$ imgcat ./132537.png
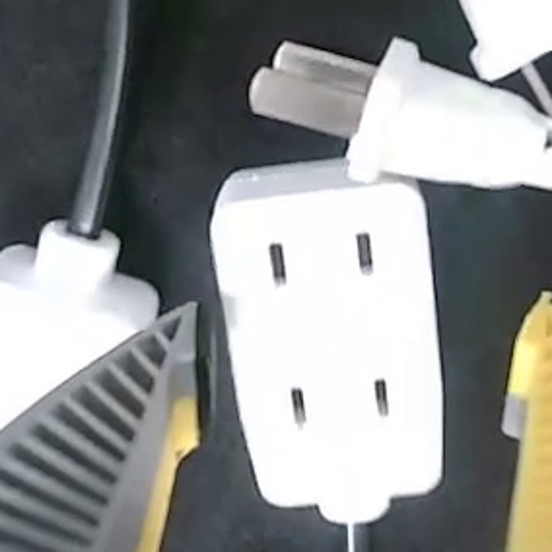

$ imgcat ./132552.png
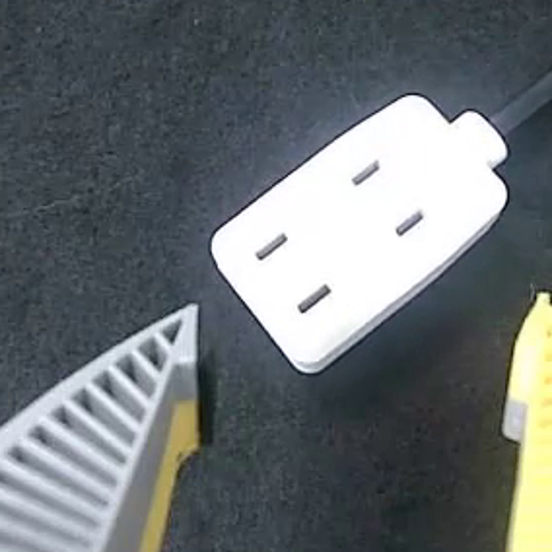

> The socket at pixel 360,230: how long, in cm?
5.5 centimeters
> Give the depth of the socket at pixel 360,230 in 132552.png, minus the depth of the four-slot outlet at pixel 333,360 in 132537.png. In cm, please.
3.1 centimeters
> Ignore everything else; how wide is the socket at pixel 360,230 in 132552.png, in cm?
3.0 centimeters
